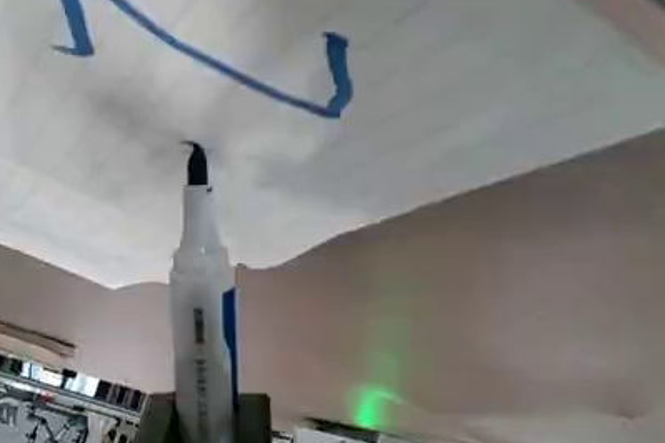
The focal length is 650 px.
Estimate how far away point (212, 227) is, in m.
0.136
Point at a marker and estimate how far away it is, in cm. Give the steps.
Position in the image: (204, 275)
Edge pixels: (175, 369), (235, 366)
Size in pixels = sqrt((235 - 175)^2 + (369 - 366)^2) = 60 px
Physical size ≈ 1.3 cm
Distance from the camera = focal length * physical size / size in pixels = 650 * 1.3 / 60 = 14.1 cm
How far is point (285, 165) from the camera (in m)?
0.137
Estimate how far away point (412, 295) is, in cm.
22.0
